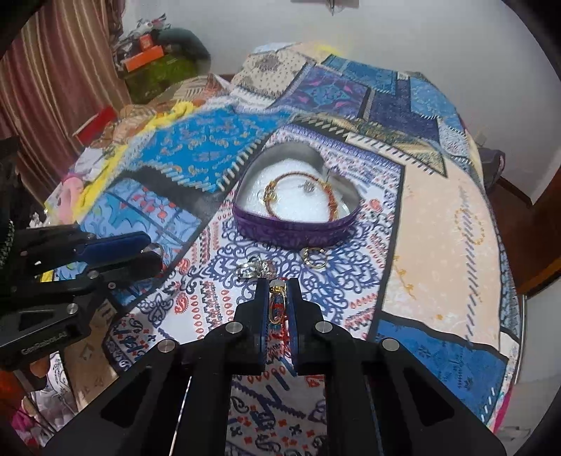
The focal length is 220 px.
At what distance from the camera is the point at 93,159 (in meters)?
0.58

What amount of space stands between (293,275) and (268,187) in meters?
0.07

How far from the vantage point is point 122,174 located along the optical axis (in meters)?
0.27

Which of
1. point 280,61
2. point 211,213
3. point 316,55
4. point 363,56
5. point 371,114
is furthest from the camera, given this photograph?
point 363,56

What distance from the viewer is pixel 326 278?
0.507 ft

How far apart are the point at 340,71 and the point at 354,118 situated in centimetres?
31.3

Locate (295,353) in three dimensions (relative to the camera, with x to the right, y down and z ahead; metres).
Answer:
(0.008, 0.045, 0.071)

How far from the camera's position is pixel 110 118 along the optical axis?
2.734 ft

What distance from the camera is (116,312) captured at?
0.14m

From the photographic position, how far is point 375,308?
0.14 metres

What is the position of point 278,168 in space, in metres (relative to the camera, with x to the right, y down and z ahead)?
(0.005, -0.058, 0.194)

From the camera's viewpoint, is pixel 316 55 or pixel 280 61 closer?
pixel 280 61

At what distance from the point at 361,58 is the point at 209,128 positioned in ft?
4.21

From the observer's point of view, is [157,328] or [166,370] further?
[157,328]

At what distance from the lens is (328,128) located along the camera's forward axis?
0.875ft

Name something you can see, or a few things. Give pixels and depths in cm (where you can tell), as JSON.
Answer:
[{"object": "gold ring", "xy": [314, 258]}, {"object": "purple heart-shaped tin", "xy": [295, 233], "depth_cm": 15.7}, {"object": "orange-gold bracelet", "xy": [302, 196]}]

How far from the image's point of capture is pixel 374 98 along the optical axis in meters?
0.47

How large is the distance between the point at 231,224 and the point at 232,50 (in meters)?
1.67
